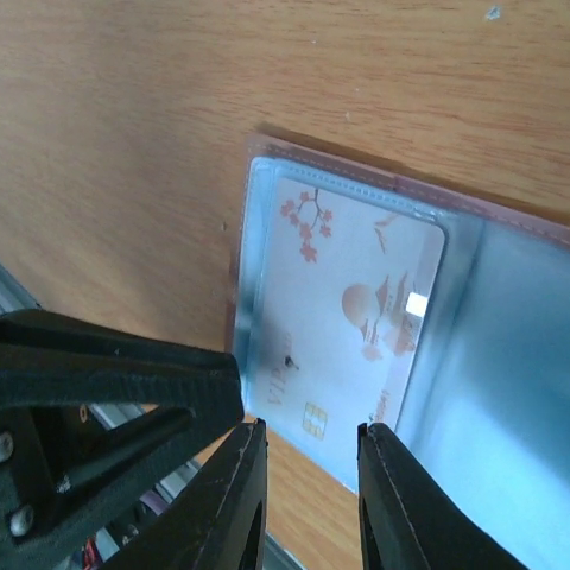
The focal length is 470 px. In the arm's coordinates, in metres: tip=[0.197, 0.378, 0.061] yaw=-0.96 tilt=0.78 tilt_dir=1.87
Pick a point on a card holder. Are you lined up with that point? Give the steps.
Card holder: pixel (540, 392)
Spot straight below the gripper: (413, 385)
Error right in the image ~ 0.030 m
Error up in the image ~ 0.007 m
Image right, in the arm's axes = (cos(yaw), sin(yaw)) = (cos(-0.96), sin(-0.96)) = (0.574, -0.819)
Image up, in the arm's axes = (-sin(yaw), cos(yaw)) = (0.819, 0.574)
Move = error right * image right + error up * image up = 0.030 * (0.574, -0.819) + 0.007 * (0.819, 0.574) = (0.023, -0.021) m
Goal = tip + move = (0.197, 0.378) + (0.023, -0.021) = (0.220, 0.357) m
Length of the move = sqrt(0.023**2 + (-0.021)**2) = 0.031 m
Lined up (within 0.02 m)? 0.031 >= 0.02, so no
